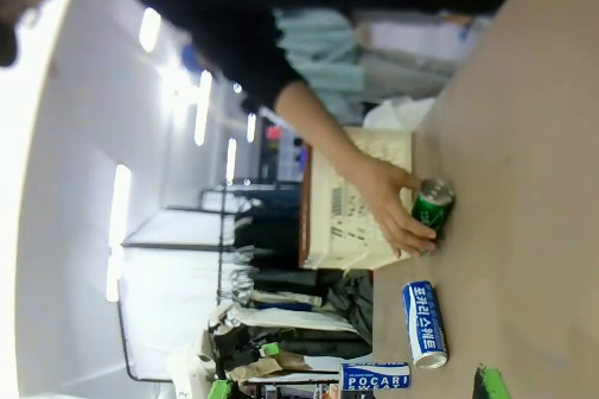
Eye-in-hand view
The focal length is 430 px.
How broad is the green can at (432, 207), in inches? 2.1 in.
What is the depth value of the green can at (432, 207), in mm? 616 mm.
